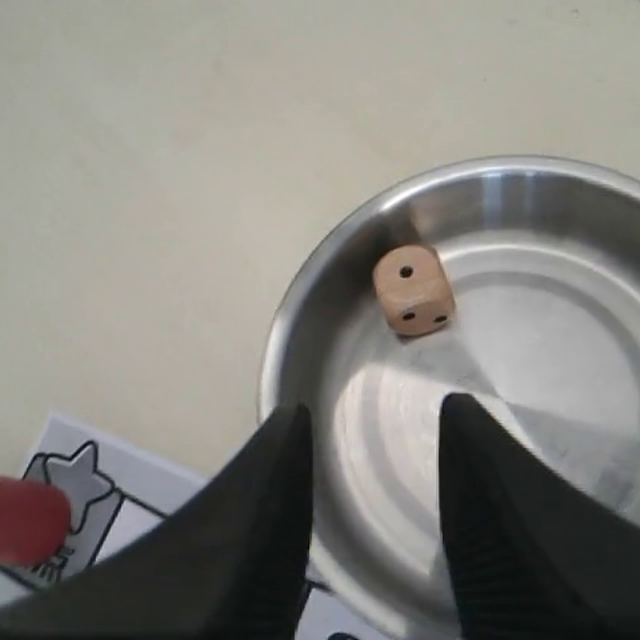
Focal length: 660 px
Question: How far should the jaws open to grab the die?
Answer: 1.2 inches

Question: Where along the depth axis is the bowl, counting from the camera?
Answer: 10.8 inches

